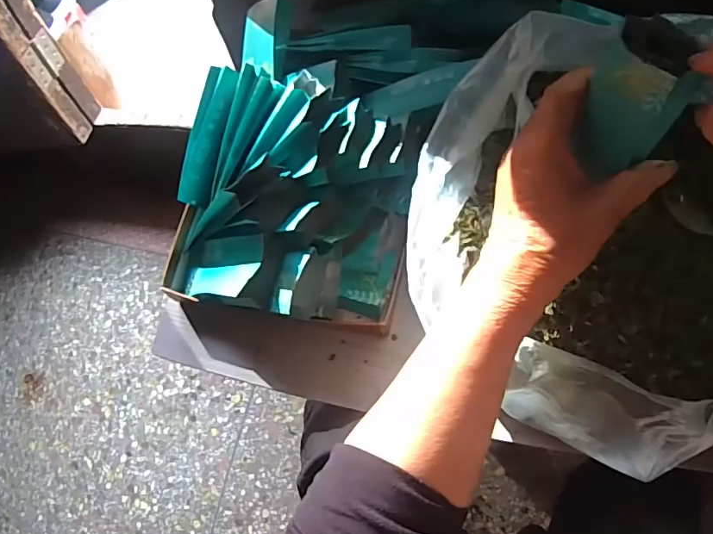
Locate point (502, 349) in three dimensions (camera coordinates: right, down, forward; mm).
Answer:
(78, 45, 274)

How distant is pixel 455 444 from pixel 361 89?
1.133ft

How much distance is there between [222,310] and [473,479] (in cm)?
28.3

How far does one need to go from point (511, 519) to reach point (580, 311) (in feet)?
2.19

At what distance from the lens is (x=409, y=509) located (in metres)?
0.26

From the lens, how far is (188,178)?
477mm

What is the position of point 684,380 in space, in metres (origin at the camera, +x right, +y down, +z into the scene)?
(0.236, 0.082, 0.325)

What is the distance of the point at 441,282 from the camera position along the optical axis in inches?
13.92

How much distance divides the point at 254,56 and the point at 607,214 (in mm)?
417

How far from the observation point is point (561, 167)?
0.854 ft

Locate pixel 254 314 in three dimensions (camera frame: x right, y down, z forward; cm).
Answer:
(-9.3, 4.2, 47.1)

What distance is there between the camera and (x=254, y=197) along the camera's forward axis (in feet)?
1.31

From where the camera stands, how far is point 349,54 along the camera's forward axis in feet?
1.61

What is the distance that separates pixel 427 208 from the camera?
14.04 inches

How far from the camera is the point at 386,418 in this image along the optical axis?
283mm

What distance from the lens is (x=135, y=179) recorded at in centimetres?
242.8

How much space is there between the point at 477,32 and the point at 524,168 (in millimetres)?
284
